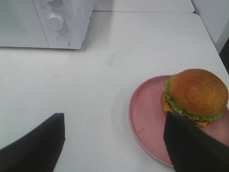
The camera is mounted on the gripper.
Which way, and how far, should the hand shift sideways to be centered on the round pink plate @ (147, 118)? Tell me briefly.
About 7.5 cm to the right, I think.
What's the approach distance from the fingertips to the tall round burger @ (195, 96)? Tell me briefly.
Roughly 18.3 cm ahead of the tips.
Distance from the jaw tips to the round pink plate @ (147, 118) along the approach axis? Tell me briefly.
The round pink plate @ (147, 118): 22.9 cm.
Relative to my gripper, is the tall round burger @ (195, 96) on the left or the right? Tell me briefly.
For the tall round burger @ (195, 96), it's right.
